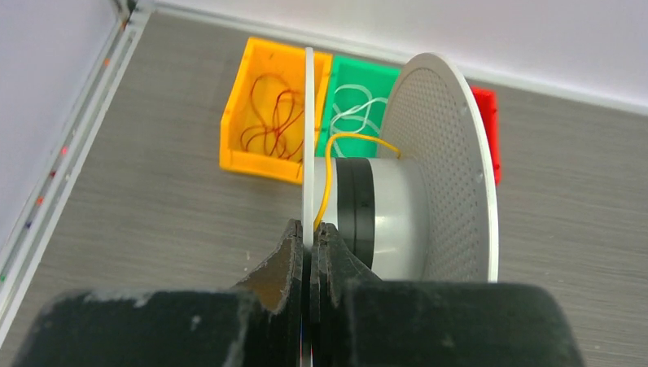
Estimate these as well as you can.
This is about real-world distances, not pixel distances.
the spot at 31,224 ↔ the spot at 517,20 distance	29.3 inches
true distance the spot at 10,296 to the spot at 643,314	32.7 inches
camera-to-spot at 643,314 distance	19.7 inches
distance camera to the spot at 31,224	17.4 inches
